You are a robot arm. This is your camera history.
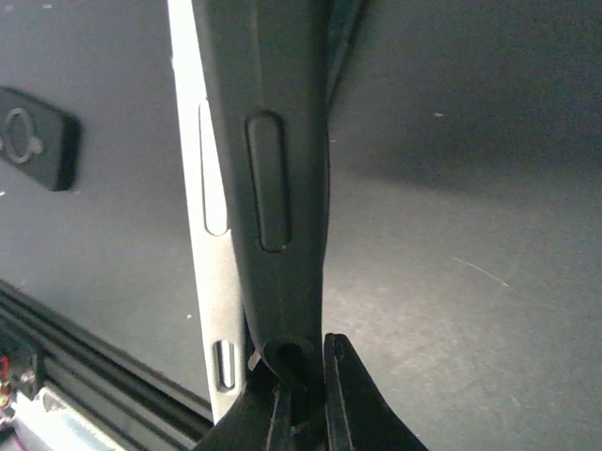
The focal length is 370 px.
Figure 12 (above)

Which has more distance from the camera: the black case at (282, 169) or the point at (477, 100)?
point at (477, 100)
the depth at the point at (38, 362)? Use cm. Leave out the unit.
41.0
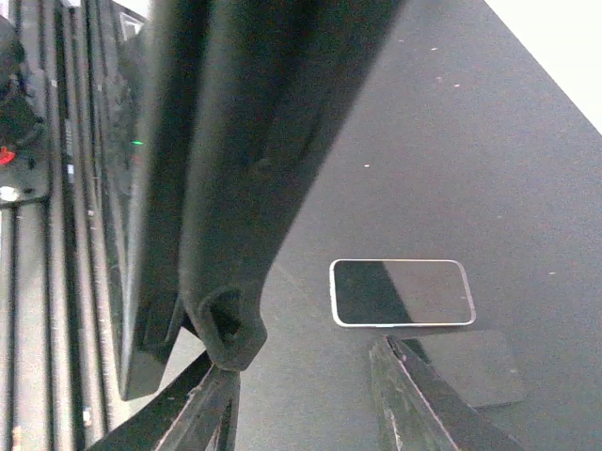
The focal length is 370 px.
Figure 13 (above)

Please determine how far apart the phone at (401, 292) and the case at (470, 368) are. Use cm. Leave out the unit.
9.6
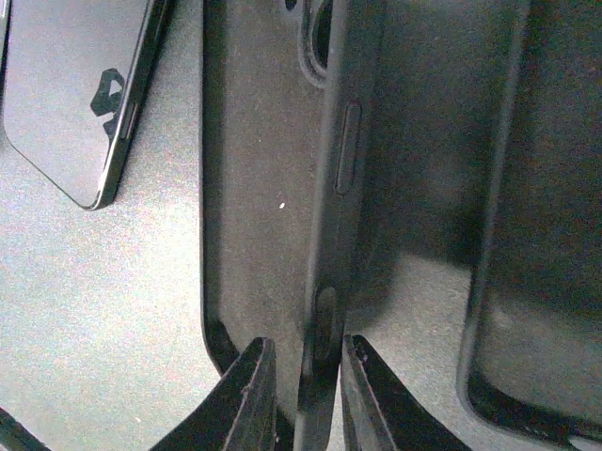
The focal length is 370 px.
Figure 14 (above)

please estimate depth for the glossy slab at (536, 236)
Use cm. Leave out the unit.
10.3
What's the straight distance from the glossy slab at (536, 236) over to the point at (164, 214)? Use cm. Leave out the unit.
13.6
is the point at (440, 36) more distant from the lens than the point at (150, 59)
no
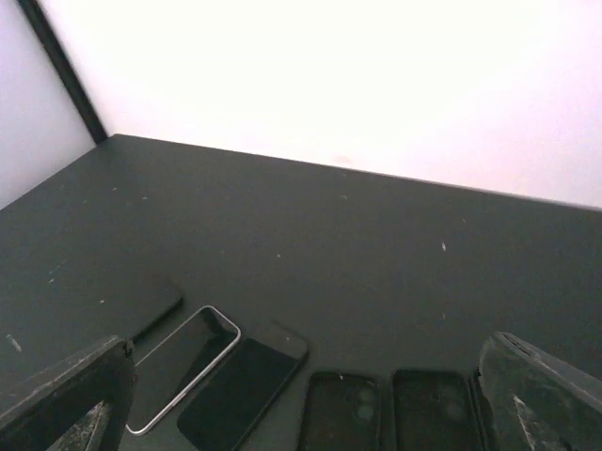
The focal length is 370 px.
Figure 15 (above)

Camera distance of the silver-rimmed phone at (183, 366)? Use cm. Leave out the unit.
40.6
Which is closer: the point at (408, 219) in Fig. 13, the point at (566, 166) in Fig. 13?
point at (408, 219) in Fig. 13
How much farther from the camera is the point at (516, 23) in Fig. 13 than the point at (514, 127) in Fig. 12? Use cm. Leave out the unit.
47.0
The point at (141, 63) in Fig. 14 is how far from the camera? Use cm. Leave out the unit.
13.6
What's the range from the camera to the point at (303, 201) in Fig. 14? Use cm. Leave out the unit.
12.0
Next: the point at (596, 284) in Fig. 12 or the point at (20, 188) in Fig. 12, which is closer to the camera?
point at (596, 284) in Fig. 12
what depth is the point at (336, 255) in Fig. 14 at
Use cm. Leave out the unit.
8.9
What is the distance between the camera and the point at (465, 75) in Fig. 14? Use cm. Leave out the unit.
9.9
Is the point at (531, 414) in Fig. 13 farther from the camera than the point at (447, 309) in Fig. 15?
no
